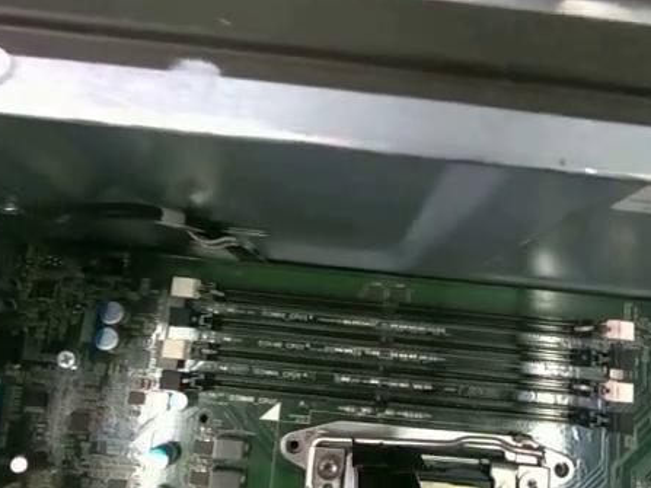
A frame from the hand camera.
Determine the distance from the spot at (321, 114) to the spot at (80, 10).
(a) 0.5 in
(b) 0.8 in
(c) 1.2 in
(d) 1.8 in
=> c
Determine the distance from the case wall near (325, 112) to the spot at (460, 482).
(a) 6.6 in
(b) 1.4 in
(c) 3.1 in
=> a
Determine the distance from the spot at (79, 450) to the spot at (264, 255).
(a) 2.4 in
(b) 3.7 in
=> b
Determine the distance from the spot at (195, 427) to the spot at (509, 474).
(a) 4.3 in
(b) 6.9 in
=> a
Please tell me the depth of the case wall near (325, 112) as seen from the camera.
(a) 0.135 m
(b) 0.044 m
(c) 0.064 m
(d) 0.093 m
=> c
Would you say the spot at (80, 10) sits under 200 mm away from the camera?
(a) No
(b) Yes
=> b
